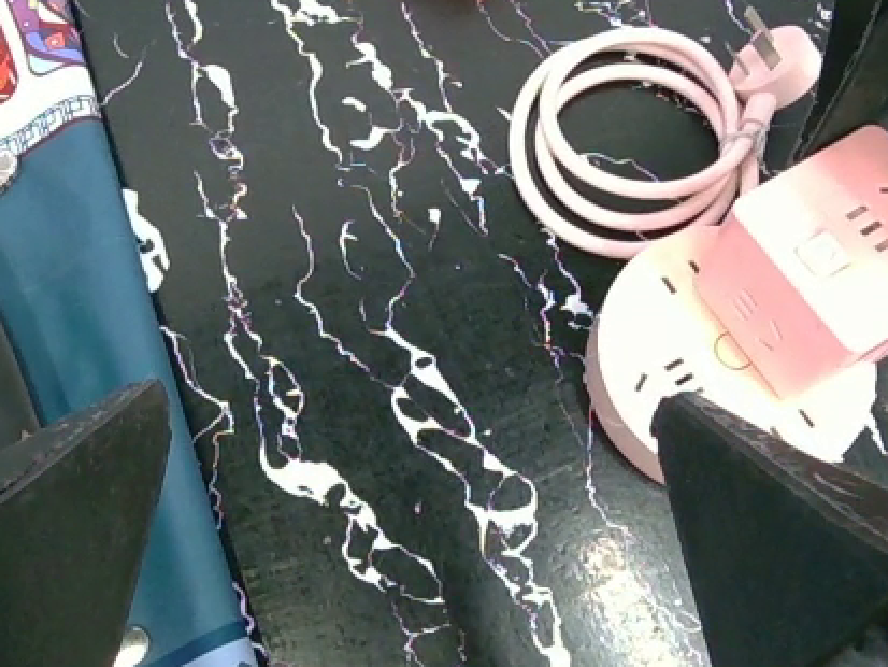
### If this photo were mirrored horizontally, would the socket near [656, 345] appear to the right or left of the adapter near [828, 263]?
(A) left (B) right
(B)

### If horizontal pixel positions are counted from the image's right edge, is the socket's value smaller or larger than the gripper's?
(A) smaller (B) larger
(A)

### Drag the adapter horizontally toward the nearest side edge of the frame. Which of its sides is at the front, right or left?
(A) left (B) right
(B)

